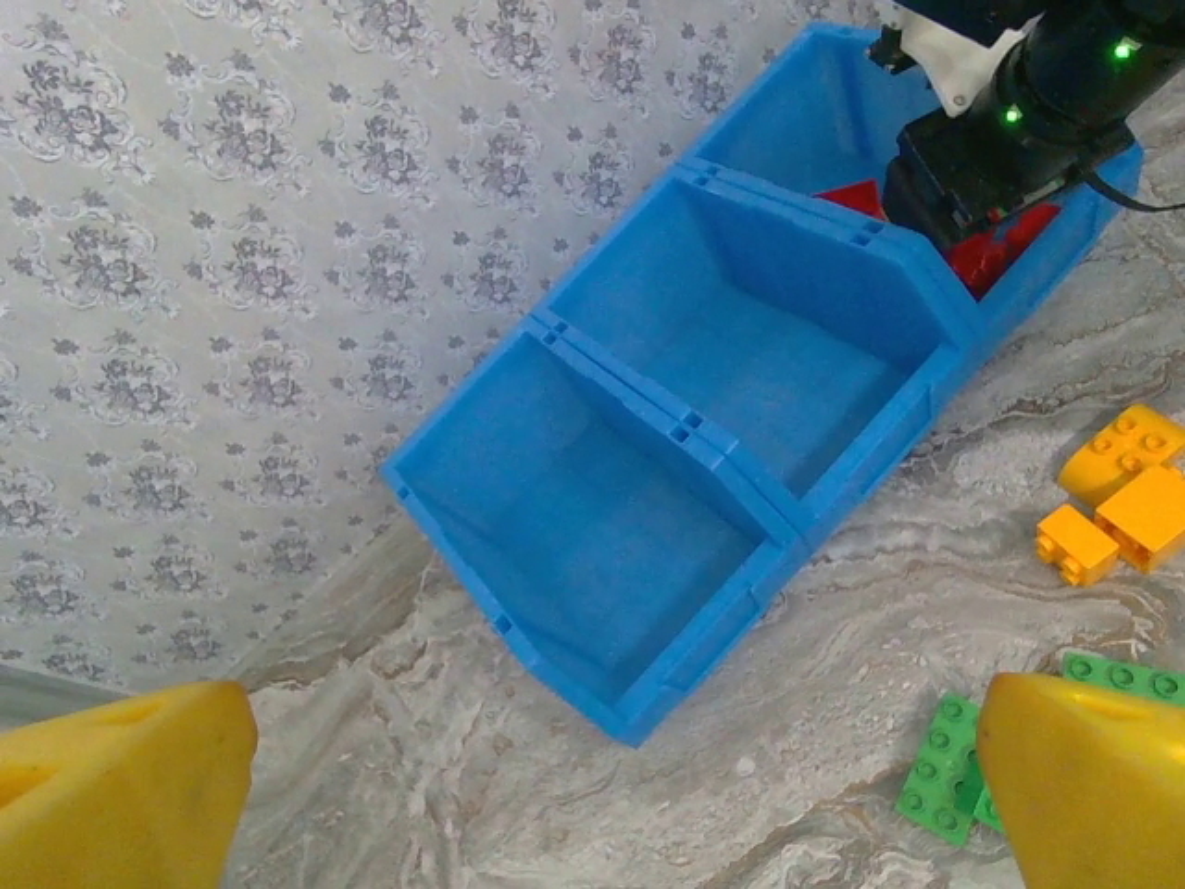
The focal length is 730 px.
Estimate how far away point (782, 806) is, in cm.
39.0
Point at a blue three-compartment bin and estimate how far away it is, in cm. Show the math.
Location: (636, 471)
Endpoints: (604, 239), (874, 486)
Apparent size = sqrt((874 - 604)^2 + (486 - 239)^2) = 366 px
Actual size: about 24.8 cm
Distance = focal length * actual size / apparent size = 730 * 24.8 / 366 = 49.5 cm
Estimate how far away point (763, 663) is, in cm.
43.3
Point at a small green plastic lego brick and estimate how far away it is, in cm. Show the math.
Location: (939, 791)
Endpoints: (928, 829), (977, 709)
Apparent size = sqrt((977 - 928)^2 + (829 - 709)^2) = 130 px
Actual size: about 6.2 cm
Distance = focal length * actual size / apparent size = 730 * 6.2 / 130 = 34.8 cm
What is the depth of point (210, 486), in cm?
55.2
